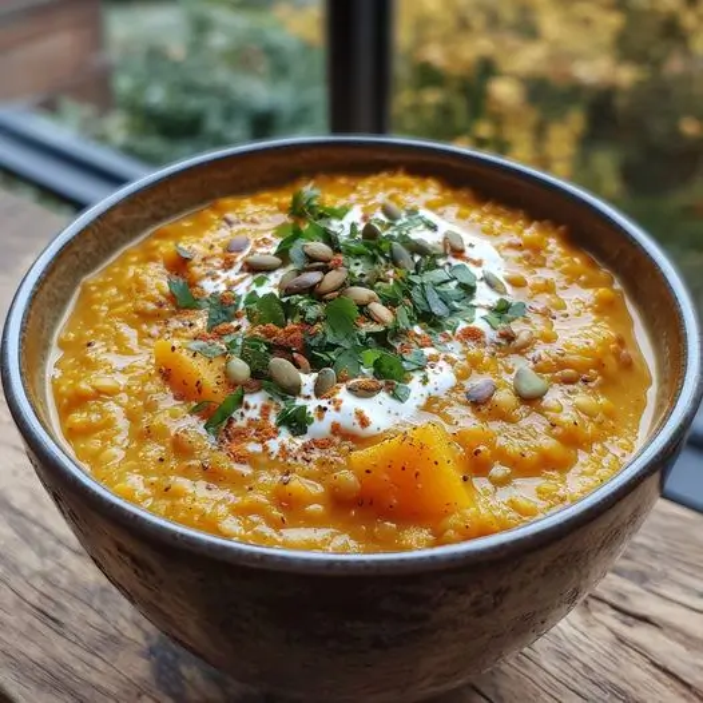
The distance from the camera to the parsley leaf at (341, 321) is 35.0 cm.
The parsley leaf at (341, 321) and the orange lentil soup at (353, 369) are 1.4 cm apart.
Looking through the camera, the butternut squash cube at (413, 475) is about 31.5 cm away.
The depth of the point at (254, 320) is 35.6 cm.
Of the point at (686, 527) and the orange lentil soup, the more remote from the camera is the point at (686, 527).
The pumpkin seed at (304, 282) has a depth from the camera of 36.0 cm.
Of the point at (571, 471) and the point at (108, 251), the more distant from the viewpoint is the point at (108, 251).
